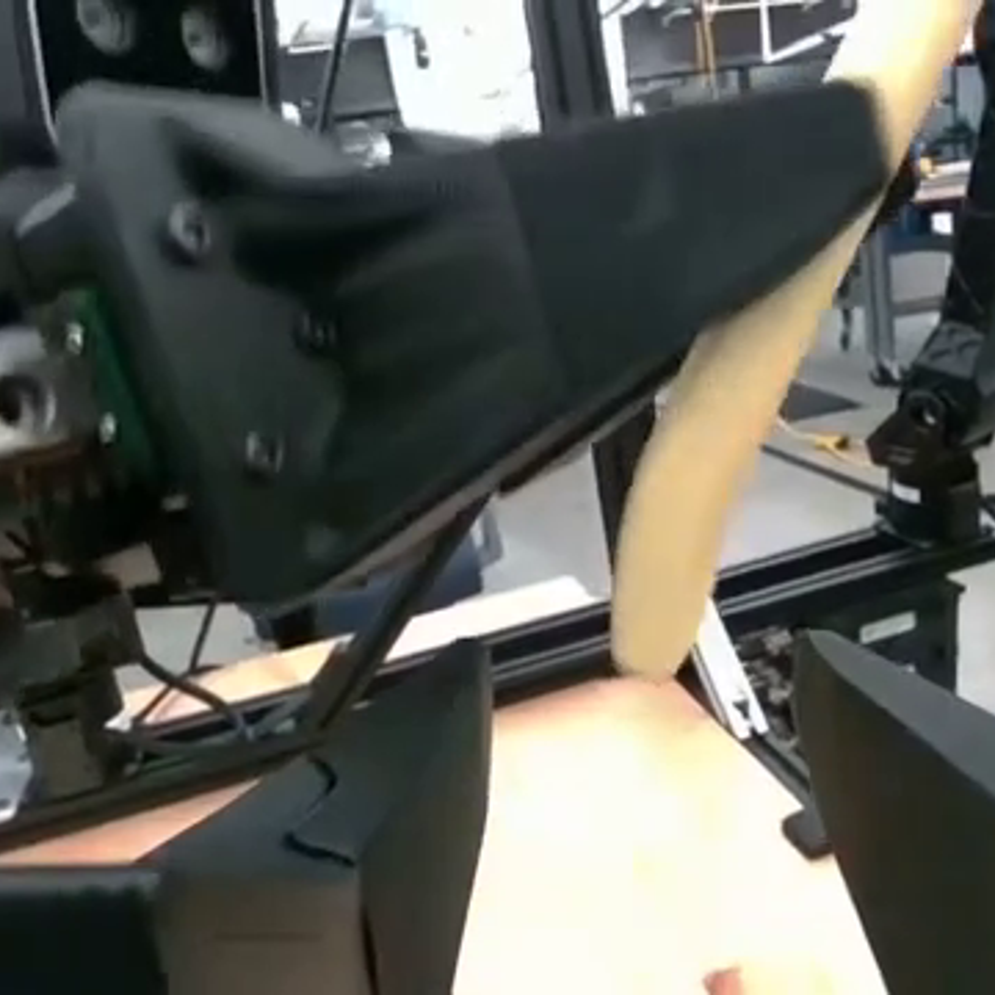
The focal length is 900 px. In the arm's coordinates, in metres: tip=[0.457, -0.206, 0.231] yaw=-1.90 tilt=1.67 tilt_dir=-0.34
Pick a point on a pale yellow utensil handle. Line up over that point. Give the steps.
Pale yellow utensil handle: pixel (719, 446)
Going straight down, the gripper lands at: (634, 662)
Gap right in the image ≈ 0.013 m
Gap up in the image ≈ 0.005 m
Image right, in the arm's axes = (cos(yaw), sin(yaw)) = (cos(-1.90), sin(-1.90)) = (-0.323, -0.946)
Image up, in the arm's axes = (-sin(yaw), cos(yaw)) = (0.946, -0.323)
Move = gap right × image right + gap up × image up = 0.013 × (-0.323, -0.946) + 0.005 × (0.946, -0.323) = (0.001, -0.014) m
New position = tip + move = (0.457, -0.206) + (0.001, -0.014) = (0.458, -0.220) m
Distance to move = √(0.001² + (-0.014)²) = 0.014 m
Lined up already (within 0.02 m)? 0.014 < 0.02, so yes
